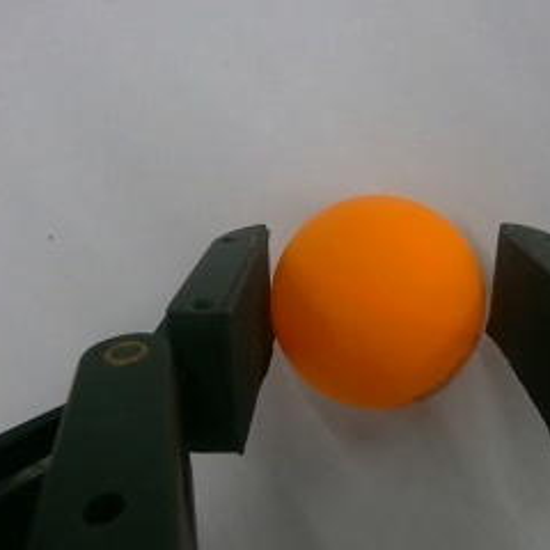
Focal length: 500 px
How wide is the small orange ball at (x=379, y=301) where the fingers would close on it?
0.039 m
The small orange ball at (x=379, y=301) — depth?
0.087 m
